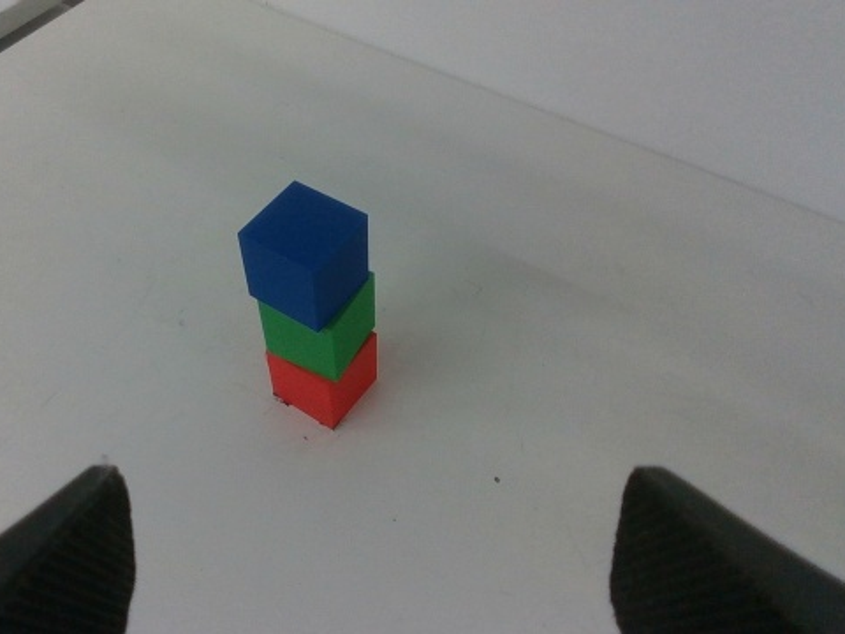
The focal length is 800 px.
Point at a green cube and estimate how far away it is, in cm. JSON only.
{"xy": [323, 349], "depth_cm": 45.9}
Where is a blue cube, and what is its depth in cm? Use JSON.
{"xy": [303, 240], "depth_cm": 41.5}
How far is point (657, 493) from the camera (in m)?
0.10
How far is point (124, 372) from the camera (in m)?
0.55
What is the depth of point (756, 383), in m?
0.53
